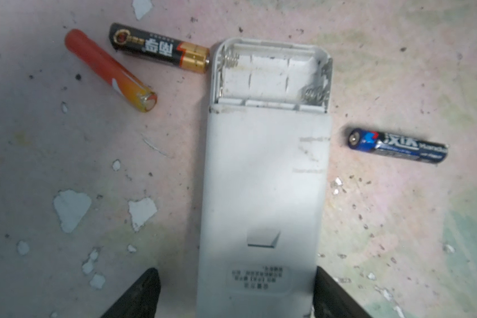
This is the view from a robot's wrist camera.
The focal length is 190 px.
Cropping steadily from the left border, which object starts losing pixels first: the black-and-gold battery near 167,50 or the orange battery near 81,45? The orange battery
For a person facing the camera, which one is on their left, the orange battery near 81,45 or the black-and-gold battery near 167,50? The black-and-gold battery
